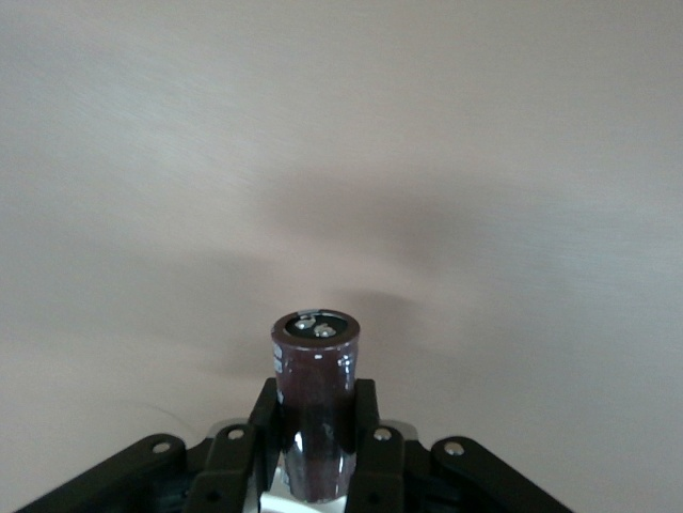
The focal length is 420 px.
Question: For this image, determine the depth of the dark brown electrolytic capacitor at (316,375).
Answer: 0.130 m

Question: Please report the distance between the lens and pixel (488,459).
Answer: 0.106 m

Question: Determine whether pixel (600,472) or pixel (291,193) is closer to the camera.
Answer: Pixel (291,193)

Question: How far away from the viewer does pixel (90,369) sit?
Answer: 0.212 m

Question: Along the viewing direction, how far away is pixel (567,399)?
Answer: 0.223 m

